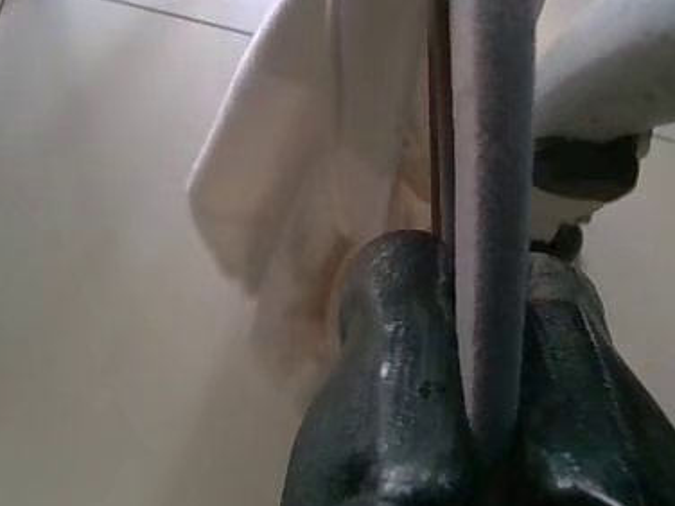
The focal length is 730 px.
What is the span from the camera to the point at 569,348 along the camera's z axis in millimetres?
65

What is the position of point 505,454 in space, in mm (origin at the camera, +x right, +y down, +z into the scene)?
(14, 17, 61)

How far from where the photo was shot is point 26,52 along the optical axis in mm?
796

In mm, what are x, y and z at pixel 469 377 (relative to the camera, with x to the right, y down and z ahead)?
(12, 11, 63)

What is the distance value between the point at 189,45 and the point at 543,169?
1.525 feet

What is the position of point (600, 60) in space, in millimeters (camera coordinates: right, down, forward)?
(154, -113, 402)

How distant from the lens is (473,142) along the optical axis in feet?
0.203

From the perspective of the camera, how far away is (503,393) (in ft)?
0.200

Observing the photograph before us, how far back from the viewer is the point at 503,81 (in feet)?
0.201

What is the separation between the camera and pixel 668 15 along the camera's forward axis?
340 mm

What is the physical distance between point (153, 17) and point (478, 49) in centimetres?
81.8

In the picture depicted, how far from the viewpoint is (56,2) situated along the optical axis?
803 millimetres

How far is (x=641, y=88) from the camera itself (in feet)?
1.275

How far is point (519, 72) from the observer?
62 millimetres

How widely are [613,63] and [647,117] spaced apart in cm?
4.9
